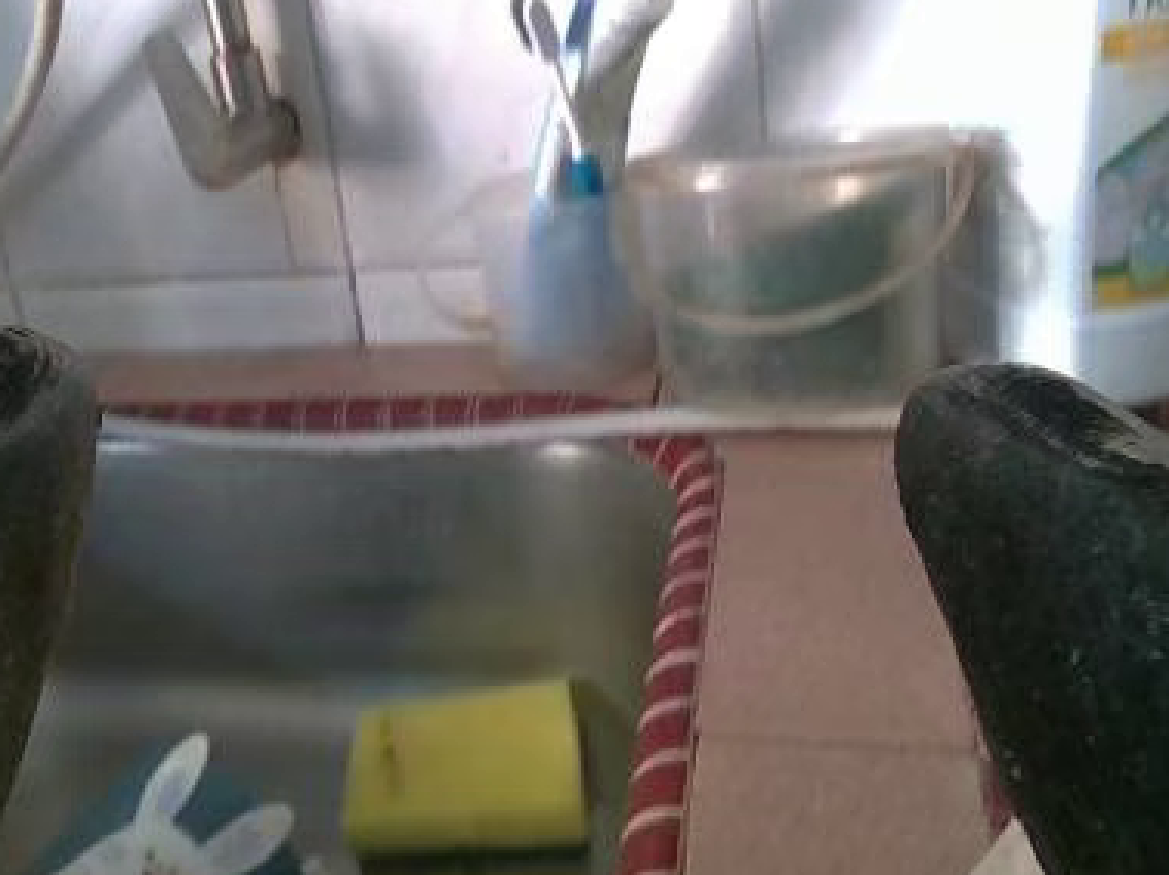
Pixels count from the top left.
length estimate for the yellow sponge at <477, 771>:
0.094 m
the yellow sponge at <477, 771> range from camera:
0.486 m
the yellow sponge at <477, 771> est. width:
0.063 m
